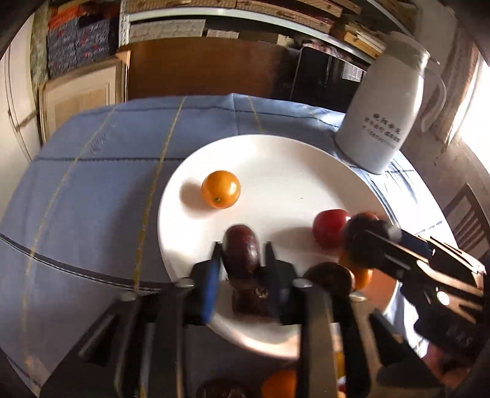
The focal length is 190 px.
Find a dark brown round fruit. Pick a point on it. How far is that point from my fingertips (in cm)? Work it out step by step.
Where the fingertips would meet: pixel (242, 250), depth ≈ 13.1 cm
Dark brown round fruit: pixel (240, 242), depth ≈ 10.2 cm
Ahead = object depth − fingertip depth = 10.2 − 13.1 = -2.9 cm
Right of the fingertips ≈ -0.1 cm
Down from the fingertips ≈ -1.2 cm
Total distance = √(ahead² + right² + down²) = √((-2.9)² + (-0.1)² + (-1.2)²) = 3.1 cm
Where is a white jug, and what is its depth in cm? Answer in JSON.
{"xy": [385, 105], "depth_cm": 22.4}
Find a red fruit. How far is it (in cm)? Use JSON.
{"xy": [329, 223], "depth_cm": 15.9}
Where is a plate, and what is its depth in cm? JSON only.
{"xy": [290, 180], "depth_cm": 23.6}
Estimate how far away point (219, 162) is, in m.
0.212
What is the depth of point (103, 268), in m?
0.131
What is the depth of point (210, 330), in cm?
12.1
